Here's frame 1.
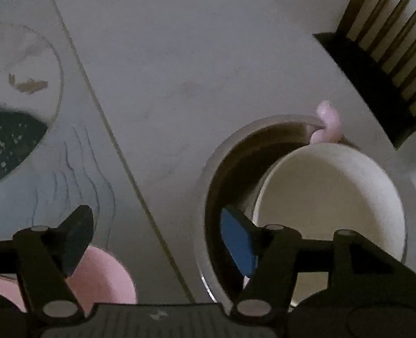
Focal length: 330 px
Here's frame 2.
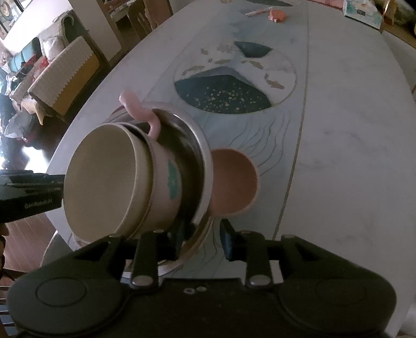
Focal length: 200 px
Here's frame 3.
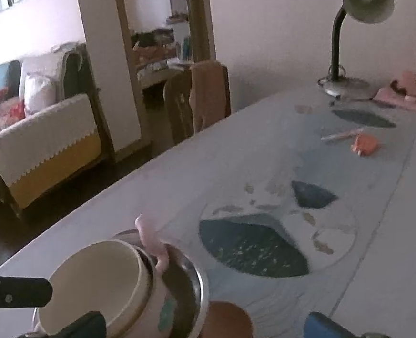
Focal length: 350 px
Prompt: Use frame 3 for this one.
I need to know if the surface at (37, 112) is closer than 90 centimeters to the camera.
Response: No.

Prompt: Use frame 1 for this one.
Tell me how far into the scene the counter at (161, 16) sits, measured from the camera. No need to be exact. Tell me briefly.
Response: Roughly 38 centimeters.

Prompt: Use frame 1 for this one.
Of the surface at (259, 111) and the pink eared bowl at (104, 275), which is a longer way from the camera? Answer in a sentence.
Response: The surface at (259, 111) is deeper.

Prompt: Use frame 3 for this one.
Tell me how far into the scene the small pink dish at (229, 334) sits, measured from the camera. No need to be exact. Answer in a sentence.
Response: It's 30 centimeters away.

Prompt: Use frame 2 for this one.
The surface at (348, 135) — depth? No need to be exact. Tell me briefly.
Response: Maybe 26 centimeters.

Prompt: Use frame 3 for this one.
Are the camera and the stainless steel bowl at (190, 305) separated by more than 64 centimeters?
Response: No.

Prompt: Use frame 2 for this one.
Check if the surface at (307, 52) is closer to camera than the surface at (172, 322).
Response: No.

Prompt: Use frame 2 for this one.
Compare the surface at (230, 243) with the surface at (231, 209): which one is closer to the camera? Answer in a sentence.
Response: The surface at (230, 243) is nearer the lens.

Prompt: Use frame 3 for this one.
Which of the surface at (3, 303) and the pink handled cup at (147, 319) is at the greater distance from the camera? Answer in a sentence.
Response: The pink handled cup at (147, 319), it's more distant.

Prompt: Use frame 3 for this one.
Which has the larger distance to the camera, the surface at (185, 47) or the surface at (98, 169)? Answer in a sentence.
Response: The surface at (185, 47) sits farther back.

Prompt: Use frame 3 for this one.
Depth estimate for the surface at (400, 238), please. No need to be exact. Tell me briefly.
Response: 47 centimeters.

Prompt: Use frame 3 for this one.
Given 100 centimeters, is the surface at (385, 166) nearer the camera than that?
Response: Yes.

